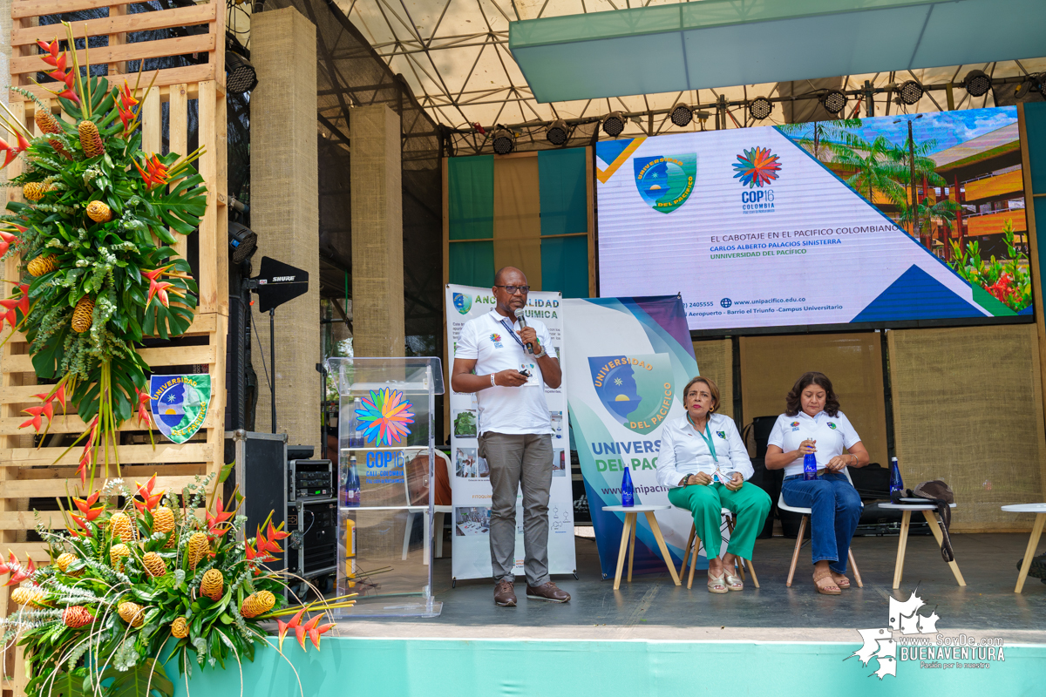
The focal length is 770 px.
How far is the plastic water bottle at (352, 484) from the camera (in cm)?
341.8
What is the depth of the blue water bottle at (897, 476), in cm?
402.5
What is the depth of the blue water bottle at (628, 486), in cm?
444.9
